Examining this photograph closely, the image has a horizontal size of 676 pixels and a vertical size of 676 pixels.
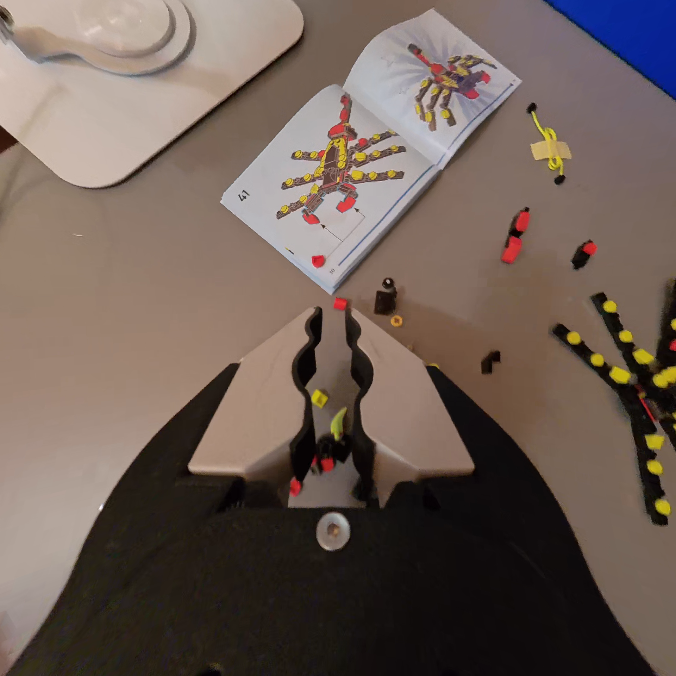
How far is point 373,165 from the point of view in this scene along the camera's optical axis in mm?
201

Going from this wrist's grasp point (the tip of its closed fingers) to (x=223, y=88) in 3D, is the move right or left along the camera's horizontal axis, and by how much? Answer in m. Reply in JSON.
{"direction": "left", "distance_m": 0.085}

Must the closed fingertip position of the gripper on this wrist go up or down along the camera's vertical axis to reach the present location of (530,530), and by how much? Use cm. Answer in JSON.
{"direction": "down", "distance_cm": 5.1}

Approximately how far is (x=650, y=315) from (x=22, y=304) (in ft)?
1.451

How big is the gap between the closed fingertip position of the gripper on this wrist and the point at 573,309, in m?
0.191

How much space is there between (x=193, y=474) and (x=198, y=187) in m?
0.204

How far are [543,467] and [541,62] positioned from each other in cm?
34.3

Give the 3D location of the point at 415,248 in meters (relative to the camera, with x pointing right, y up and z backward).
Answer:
(0.058, 0.067, -0.211)

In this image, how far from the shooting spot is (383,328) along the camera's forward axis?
199mm

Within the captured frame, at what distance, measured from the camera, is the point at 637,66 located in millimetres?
261

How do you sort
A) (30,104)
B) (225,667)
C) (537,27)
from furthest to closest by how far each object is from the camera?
(537,27) → (30,104) → (225,667)

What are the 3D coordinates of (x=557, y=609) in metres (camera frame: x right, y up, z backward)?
(0.032, -0.040, -0.042)

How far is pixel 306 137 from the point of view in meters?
0.201

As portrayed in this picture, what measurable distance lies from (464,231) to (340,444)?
0.595 ft

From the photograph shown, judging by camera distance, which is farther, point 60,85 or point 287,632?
point 60,85

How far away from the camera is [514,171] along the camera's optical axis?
0.761 ft

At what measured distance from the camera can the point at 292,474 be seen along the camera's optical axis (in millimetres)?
72

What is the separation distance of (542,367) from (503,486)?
0.184m

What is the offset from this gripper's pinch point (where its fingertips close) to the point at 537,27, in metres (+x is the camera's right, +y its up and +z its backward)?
(0.183, 0.270, -0.107)

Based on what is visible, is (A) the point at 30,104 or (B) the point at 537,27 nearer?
(A) the point at 30,104

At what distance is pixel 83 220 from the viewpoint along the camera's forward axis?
0.613 ft

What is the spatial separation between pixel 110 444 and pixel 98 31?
27.9 centimetres

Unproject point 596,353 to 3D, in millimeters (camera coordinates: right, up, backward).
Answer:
(194, -11, -213)

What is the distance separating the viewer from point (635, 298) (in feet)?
0.736

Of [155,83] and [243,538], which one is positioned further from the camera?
[155,83]

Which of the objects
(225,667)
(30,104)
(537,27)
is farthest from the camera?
(537,27)

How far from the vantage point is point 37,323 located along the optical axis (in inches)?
6.83
